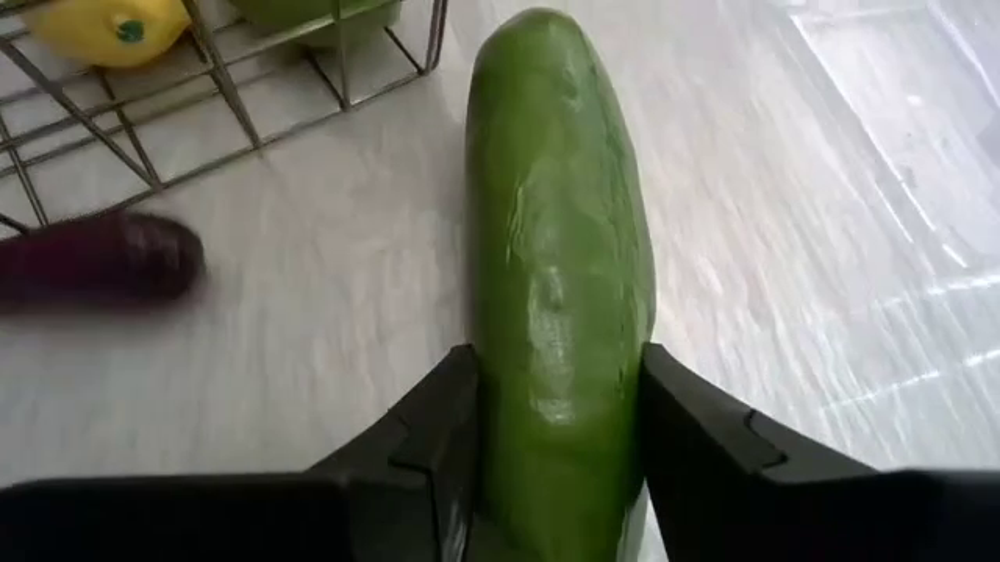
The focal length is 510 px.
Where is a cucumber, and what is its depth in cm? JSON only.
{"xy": [561, 266], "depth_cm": 9.6}
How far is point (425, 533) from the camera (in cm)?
5.7
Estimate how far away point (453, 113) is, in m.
0.17
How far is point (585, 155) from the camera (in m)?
0.11
